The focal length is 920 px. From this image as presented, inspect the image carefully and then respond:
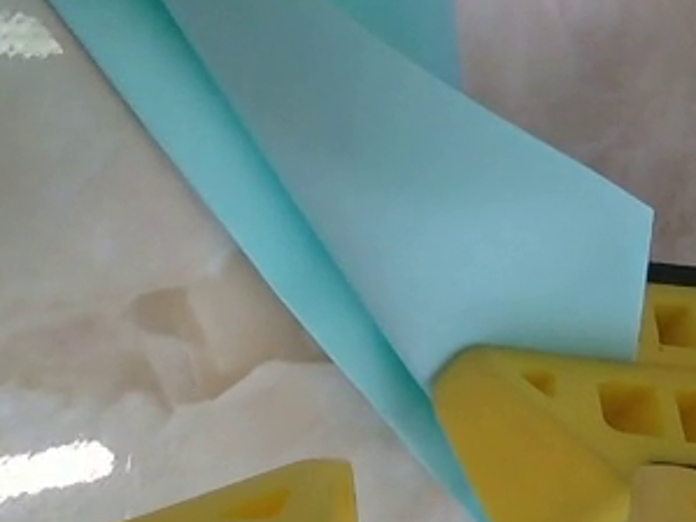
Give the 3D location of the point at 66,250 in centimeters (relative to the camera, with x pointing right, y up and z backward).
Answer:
(-3.7, 0.2, -12.9)

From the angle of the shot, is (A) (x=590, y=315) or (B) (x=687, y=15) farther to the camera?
(B) (x=687, y=15)

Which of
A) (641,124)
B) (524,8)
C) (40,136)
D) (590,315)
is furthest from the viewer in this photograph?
(641,124)

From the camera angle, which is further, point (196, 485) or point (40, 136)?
point (196, 485)

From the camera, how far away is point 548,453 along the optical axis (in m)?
0.132

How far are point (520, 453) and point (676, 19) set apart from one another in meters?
0.148

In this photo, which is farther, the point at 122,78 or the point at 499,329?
the point at 499,329

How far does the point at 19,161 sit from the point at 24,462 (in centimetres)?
4.2

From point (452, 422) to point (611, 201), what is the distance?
0.138ft

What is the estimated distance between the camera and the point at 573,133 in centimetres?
21.1

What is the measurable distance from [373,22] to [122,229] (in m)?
0.055

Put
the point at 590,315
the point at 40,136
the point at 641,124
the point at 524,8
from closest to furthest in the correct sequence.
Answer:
the point at 40,136
the point at 590,315
the point at 524,8
the point at 641,124

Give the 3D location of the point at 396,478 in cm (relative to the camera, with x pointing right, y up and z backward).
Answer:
(1.1, -4.6, -19.9)

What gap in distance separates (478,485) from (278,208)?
53 millimetres

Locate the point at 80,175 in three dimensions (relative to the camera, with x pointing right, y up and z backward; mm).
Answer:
(-35, 11, -127)

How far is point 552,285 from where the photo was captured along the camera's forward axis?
0.459 ft

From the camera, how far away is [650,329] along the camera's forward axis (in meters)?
0.149

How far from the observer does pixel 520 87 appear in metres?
0.190

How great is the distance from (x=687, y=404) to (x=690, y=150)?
140mm

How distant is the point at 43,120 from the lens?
0.121m

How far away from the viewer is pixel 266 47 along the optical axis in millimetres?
121

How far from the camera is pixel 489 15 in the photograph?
0.579 feet

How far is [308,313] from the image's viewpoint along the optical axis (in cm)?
16.1
